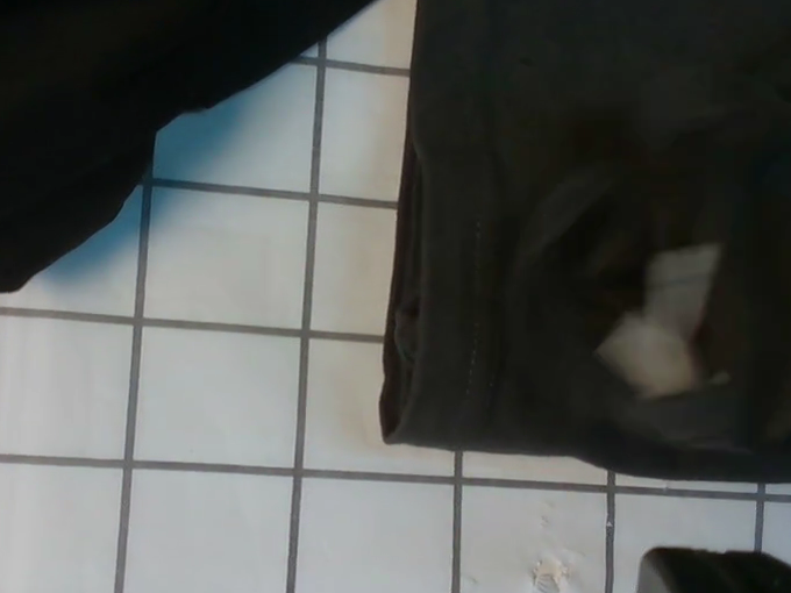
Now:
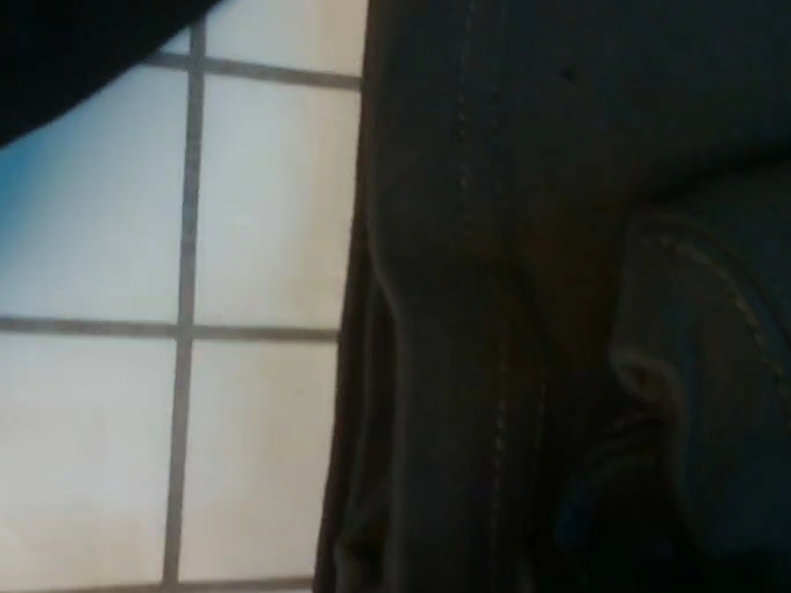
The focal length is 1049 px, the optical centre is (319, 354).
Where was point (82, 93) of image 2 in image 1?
[263, 75]
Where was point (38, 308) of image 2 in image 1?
[240, 182]
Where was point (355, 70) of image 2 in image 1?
[406, 65]
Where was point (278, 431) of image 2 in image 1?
[364, 254]
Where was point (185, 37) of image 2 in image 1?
[315, 49]
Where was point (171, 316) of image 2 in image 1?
[306, 189]
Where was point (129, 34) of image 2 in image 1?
[287, 46]
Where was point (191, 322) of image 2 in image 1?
[317, 192]
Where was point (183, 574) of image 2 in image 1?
[312, 326]
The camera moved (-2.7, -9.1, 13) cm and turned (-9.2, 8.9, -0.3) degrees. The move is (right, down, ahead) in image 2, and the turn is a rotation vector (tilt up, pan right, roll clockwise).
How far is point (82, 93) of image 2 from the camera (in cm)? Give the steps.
Match in image 1: (263, 75)
Lens distortion: small
With the camera's turn undone = (263, 75) rotated by (9.2, -8.9, 0.3) degrees = (90, -125)
Disparity in y = -125 − 93 = -218 px
Pixels from centre = -125 − 354 = -479 px
Depth = (focal length × move down − pixels from centre × move ahead) ÷ disparity = (1049 × (-9.1) − (-479) × 13) ÷ (-218) = (-9545.9 − (-6227)) ÷ (-218) = -3318.9 ÷ (-218) = 15.2 cm
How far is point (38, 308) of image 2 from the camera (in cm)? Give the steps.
Match in image 1: (240, 182)
Lens distortion: small
With the camera's turn undone = (240, 182) rotated by (9.2, -8.9, 0.3) degrees = (67, -5)
Disparity in y = -5 − 308 = -313 px
Pixels from centre = -5 − 354 = -359 px
Depth = (focal length × move down − pixels from centre × move ahead) ÷ disparity = (1049 × (-9.1) − (-359) × 13) ÷ (-313) = (-9545.9 − (-4667)) ÷ (-313) = -4878.9 ÷ (-313) = 15.6 cm
